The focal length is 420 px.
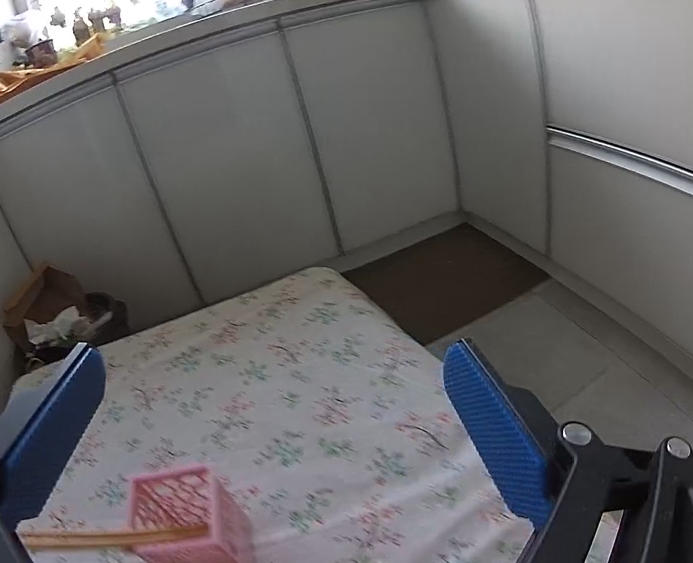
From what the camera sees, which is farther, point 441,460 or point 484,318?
point 484,318

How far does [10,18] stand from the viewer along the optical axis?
0.88m

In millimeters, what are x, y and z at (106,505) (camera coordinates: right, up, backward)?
(-244, -256, -357)

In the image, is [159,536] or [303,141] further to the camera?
[303,141]

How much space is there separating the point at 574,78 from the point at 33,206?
1.20 metres

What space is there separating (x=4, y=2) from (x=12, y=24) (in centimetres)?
15.5

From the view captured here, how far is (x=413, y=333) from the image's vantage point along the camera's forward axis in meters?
0.98

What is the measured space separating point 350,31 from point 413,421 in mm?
875

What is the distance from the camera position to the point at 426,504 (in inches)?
13.06

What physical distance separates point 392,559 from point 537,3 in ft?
2.81

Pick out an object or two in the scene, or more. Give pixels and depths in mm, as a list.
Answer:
- dark mat (441,284): 1108 mm

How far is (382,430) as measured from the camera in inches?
16.23

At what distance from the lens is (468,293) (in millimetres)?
1046

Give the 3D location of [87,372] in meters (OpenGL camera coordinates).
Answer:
(-0.062, -0.024, -0.088)

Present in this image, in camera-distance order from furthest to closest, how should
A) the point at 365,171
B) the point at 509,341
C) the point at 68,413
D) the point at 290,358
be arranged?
the point at 365,171
the point at 509,341
the point at 290,358
the point at 68,413

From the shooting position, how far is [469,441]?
0.38m

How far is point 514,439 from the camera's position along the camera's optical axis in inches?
3.08

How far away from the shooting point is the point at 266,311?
0.61 meters
